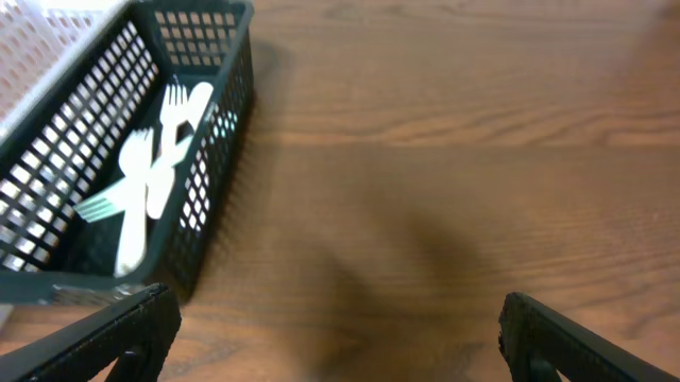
For the black basket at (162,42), what's the left/right correction for the gripper (centimeters)? A rough figure will do. Use signs: + is left.
+19

Please tell me how far I should go up or down in the gripper frame to center on the black basket. (Unit: centimeters) A rough figure will do. Use signs: + is down.
-6

Advance the TCP 60 centimetres along its approach direction: would it remain short of the black basket?
No.

